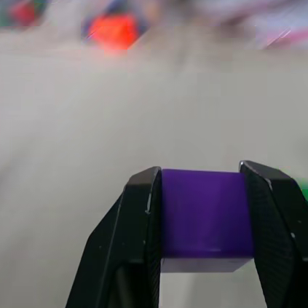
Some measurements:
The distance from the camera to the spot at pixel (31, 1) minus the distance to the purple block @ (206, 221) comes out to 17.4 inches.
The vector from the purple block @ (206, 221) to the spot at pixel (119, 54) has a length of 14.3 inches.
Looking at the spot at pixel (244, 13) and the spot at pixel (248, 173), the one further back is the spot at pixel (244, 13).
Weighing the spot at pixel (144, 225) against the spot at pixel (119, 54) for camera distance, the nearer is the spot at pixel (144, 225).
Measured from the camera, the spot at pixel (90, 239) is 2.6 inches away.
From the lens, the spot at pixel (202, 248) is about 3.1 inches away.
